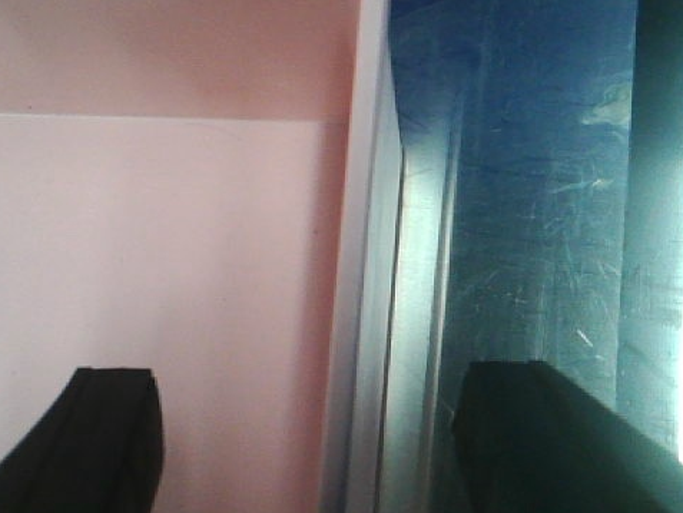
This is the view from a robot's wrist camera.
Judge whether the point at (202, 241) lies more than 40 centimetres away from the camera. no
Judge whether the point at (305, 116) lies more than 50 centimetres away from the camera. no
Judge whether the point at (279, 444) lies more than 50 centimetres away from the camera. no
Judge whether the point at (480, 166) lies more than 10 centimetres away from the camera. yes
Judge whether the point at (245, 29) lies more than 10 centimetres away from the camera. yes
